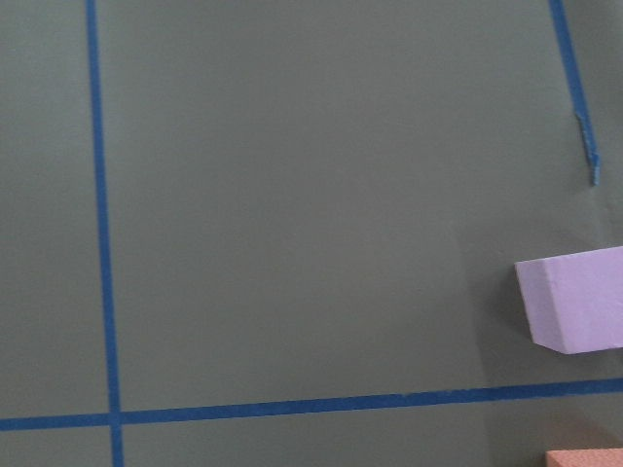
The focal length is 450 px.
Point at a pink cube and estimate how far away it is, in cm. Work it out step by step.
Position in the image: (575, 297)
Endpoints: (568, 254), (582, 353)
Apparent size = sqrt((582 - 568)**2 + (353 - 254)**2) = 100 px
True size ~ 6.0 cm
Distance = focal length * true size / apparent size = 450 * 6.0 / 100 = 27.0 cm
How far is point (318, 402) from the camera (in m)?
0.35
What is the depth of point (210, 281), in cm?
37.3
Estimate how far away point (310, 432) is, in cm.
34.9
